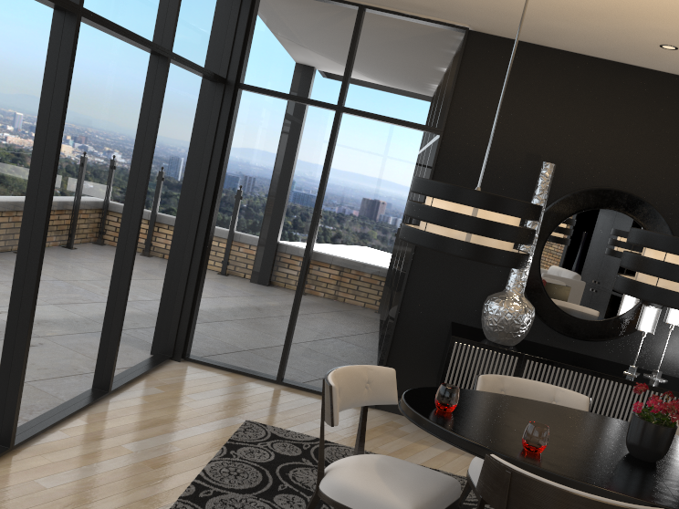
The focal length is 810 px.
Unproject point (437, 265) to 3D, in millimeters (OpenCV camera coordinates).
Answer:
(699, 84, 5758)

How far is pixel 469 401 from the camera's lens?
356 cm

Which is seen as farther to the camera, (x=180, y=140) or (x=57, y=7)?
(x=180, y=140)

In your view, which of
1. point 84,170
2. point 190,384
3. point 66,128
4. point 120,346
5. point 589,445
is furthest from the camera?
point 190,384

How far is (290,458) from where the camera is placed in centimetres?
444

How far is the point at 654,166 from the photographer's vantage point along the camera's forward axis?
5522 millimetres

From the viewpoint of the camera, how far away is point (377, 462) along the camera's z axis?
3.49m

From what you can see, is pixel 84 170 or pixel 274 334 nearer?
pixel 84 170

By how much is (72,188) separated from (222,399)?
1.91 metres

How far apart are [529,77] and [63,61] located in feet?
10.6

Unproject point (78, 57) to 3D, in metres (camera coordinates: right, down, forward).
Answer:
(-1.17, -0.88, 3.73)

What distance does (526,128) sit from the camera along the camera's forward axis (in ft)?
18.4

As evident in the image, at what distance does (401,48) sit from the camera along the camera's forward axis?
567cm

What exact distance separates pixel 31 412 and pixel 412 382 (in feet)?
9.15

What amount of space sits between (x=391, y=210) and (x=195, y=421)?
207 cm

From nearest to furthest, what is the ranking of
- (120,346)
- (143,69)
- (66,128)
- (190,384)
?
(66,128) → (143,69) → (120,346) → (190,384)

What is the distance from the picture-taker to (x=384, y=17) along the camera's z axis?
223 inches

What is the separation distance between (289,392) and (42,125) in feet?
9.44

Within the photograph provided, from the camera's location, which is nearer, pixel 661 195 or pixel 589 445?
pixel 589 445

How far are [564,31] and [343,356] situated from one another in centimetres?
263

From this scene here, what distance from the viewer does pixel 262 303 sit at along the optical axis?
5931 millimetres

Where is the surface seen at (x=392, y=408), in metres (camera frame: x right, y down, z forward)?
(0.39, 1.13, 5.85)

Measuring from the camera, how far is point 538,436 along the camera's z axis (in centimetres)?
298
